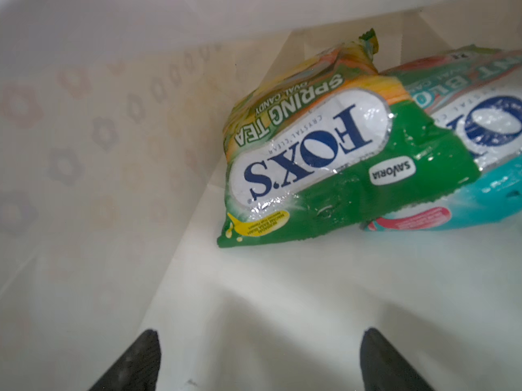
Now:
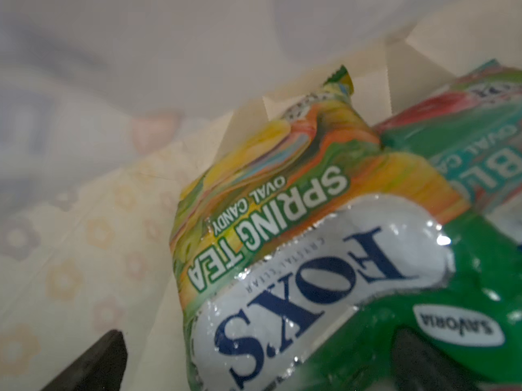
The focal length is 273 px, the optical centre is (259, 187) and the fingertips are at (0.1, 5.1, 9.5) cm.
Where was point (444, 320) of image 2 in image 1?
[385, 171]
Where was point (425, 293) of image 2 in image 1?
[375, 156]
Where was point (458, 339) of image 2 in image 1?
[392, 179]
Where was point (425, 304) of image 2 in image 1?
[375, 165]
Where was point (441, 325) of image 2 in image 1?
[384, 175]
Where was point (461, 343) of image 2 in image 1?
[394, 181]
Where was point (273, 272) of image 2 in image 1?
[287, 141]
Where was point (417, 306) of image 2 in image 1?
[370, 168]
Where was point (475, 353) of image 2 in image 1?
[400, 184]
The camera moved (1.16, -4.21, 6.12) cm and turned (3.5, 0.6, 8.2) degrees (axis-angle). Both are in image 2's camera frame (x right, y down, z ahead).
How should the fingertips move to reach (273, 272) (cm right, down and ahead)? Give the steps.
In image 1: (287, 141)
Lens distortion: small, but non-square pixels can throw off triangulation
Estimated depth ≈ 10.5 cm
Right of the camera ≈ 0.5 cm
Down from the camera ≈ 3.1 cm
Offset = (right, down, depth) - fingertips = (0.5, 3.1, 10.5) - (0.1, 5.1, 9.5) = (0.4, -2.0, 1.0) cm
If I closed now, would that point be between the fingertips? no
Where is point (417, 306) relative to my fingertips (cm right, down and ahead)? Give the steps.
In image 1: (370, 168)
Lens distortion: small, but non-square pixels can throw off triangulation
Estimated depth ≈ 8.7 cm
Right of the camera ≈ 5.0 cm
Down from the camera ≈ 3.6 cm
Offset = (right, down, depth) - fingertips = (5.0, 3.6, 8.7) - (0.1, 5.1, 9.5) = (4.9, -1.5, -0.8) cm
If I closed now, would that point be between the fingertips? maybe
